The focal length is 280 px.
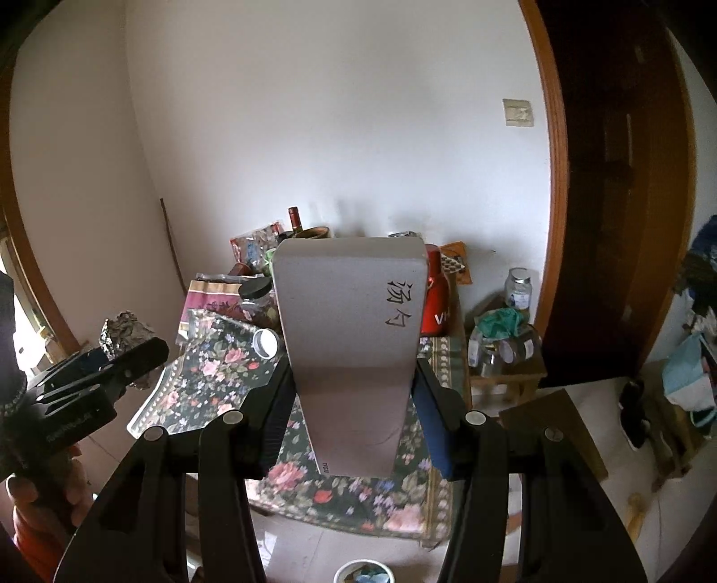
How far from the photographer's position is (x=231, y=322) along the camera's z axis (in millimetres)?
695

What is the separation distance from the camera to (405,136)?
68.8 cm

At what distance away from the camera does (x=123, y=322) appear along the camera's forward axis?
14.7 centimetres

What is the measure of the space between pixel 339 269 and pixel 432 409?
0.055 meters

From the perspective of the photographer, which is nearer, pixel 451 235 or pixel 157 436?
pixel 157 436

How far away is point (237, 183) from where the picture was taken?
881 millimetres

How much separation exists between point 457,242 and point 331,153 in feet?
1.588

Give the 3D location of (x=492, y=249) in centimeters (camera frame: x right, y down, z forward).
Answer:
(46.5, -15.5, 80.9)

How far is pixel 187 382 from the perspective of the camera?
1.984 feet

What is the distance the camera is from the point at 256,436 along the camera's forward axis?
6.8 centimetres

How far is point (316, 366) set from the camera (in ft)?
0.339

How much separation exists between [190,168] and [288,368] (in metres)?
1.122

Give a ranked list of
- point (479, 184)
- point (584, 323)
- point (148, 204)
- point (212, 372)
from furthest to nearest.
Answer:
point (584, 323), point (148, 204), point (479, 184), point (212, 372)

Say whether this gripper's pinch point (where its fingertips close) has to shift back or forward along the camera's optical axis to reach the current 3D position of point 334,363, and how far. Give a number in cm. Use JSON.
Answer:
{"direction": "back", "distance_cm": 2.8}

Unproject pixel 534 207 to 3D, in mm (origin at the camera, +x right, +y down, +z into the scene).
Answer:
(575, -278, 691)

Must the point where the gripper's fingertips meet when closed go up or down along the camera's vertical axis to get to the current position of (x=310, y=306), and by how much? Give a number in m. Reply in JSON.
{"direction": "up", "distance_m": 0.033}

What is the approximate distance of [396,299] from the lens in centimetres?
8.7

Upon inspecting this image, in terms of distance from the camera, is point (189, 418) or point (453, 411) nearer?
point (453, 411)

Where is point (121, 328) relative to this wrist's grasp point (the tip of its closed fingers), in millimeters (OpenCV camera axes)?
(-161, -14, 14)

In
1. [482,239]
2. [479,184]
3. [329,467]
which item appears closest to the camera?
[329,467]

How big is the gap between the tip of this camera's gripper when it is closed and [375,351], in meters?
0.037

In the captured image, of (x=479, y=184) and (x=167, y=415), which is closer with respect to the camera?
(x=167, y=415)

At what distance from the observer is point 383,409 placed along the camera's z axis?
11.3 centimetres

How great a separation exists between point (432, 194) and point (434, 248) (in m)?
0.329

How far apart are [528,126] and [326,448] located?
2.904ft

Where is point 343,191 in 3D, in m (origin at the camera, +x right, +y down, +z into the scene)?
(-0.020, -0.330, 0.828)

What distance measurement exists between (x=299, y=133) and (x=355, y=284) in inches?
33.35
